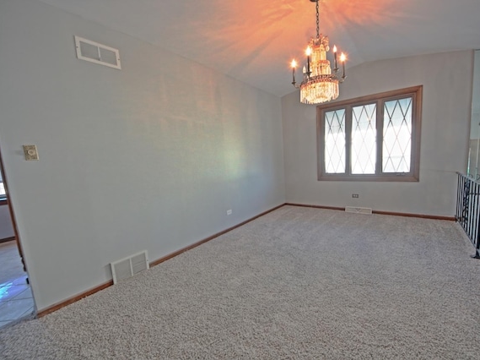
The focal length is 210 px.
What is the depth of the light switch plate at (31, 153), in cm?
171.8
